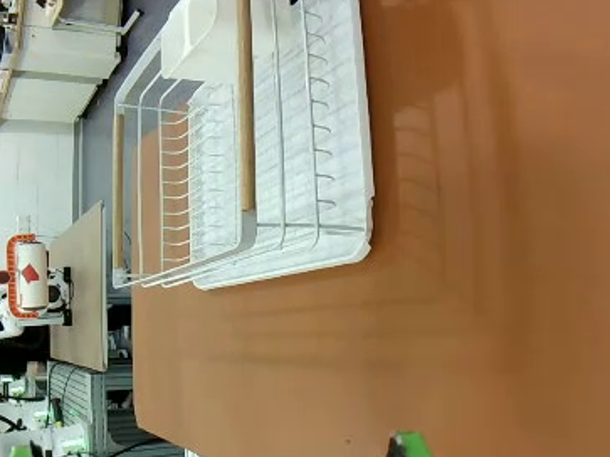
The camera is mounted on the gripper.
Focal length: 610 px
Tell me the distance from the camera to the spot at pixel (326, 111). Use millimetres.

677

Tell me how far into the scene the spot at pixel (357, 51) sits, measured from the camera. Use millimetres.

638

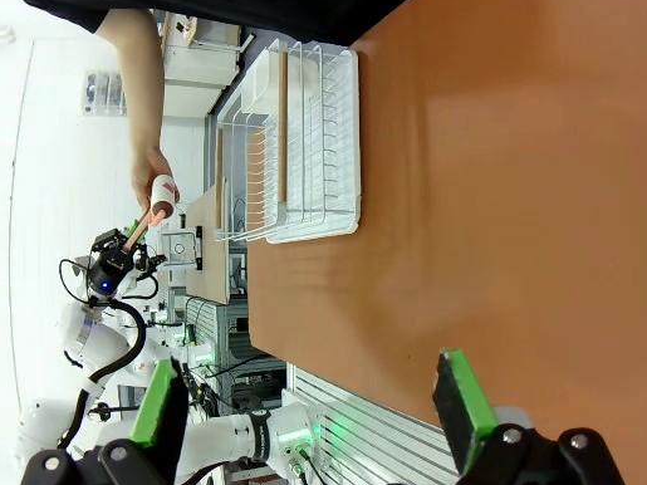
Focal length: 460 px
Tell me the distance from the camera to the spot at pixel (180, 38). Use millimetres.

3341

Tell me how far into the scene the spot at pixel (530, 97) sits, measured from the camera. Use millimetres.

440

